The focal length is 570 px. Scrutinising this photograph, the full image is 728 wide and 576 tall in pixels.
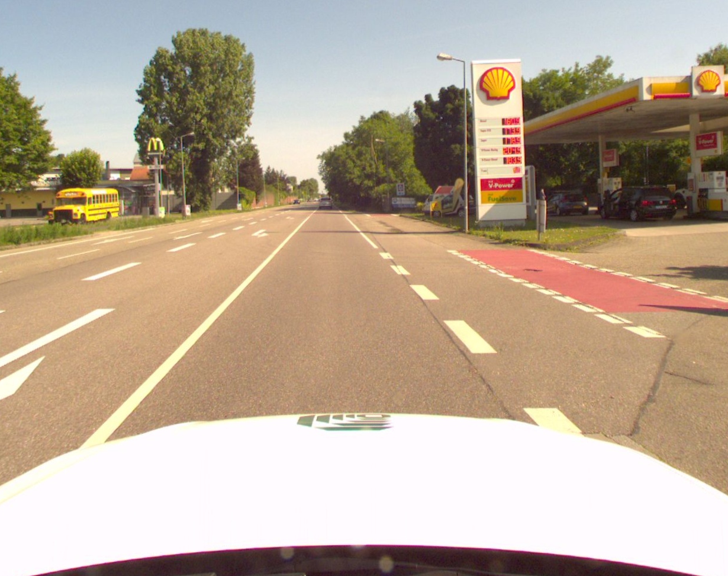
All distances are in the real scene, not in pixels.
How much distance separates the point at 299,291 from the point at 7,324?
4058 millimetres

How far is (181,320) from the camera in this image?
718cm

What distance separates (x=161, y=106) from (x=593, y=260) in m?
72.9

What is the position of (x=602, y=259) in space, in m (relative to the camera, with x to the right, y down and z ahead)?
(5.66, -0.75, 14.10)

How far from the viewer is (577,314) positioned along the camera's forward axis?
24.4ft

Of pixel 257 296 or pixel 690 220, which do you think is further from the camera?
pixel 690 220

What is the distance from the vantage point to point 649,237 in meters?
19.5

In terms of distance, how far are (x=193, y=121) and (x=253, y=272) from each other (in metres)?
67.1

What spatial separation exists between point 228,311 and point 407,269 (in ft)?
17.4

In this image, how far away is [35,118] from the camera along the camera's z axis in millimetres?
28654

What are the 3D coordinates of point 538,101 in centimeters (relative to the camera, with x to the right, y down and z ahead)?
(1558, -1651, 5040)

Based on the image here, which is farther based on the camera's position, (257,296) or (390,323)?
(257,296)

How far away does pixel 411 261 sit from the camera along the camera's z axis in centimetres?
1351

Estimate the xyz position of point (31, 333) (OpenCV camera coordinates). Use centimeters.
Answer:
(-385, 50, 660)

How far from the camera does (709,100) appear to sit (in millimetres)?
22423

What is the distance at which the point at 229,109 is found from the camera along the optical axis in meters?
74.3

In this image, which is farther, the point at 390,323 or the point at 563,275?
the point at 563,275

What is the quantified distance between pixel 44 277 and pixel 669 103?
75.6 feet

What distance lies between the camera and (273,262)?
1346 centimetres

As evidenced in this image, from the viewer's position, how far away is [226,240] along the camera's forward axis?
2060cm

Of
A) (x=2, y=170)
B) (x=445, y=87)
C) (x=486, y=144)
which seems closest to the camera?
(x=486, y=144)

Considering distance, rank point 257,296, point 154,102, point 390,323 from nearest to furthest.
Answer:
point 390,323
point 257,296
point 154,102

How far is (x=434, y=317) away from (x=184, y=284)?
501 cm
